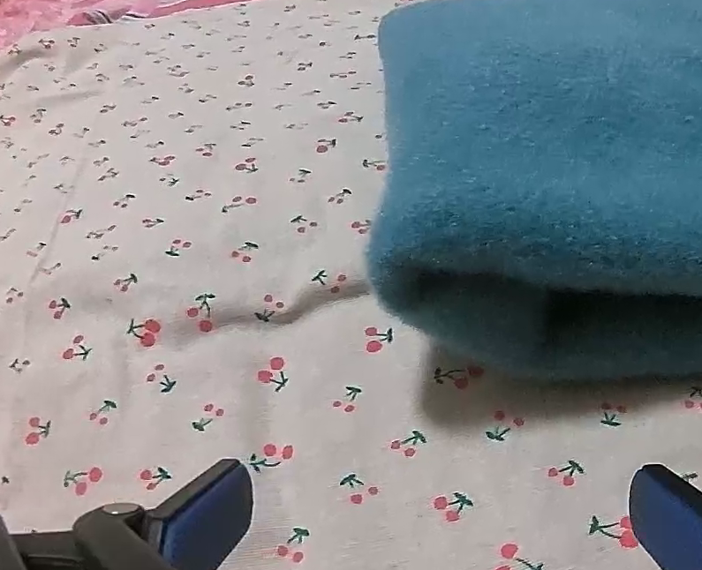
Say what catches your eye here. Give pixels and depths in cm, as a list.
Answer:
- teal fuzzy garment (621, 183): 19.4 cm
- cherry-print bed sheet (126, 254): 30.1 cm

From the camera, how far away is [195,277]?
28.2 cm

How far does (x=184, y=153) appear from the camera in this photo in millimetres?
381

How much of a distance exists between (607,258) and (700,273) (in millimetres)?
31

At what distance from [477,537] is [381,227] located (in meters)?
0.097

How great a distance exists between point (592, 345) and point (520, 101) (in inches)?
3.48

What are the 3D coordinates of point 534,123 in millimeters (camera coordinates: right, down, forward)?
(62, -56, 214)

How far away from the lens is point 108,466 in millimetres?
227

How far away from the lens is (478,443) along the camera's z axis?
0.690 ft

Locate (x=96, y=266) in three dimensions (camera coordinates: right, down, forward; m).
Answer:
(-0.122, -0.010, 0.297)

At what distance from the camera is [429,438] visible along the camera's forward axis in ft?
0.708

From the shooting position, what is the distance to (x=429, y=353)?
0.242 metres

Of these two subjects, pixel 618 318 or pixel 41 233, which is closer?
pixel 618 318

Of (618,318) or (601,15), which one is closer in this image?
(618,318)

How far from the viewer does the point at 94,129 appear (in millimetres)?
435

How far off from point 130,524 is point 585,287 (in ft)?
0.472

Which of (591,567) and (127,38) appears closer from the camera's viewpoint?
(591,567)

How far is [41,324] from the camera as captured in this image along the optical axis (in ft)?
0.930
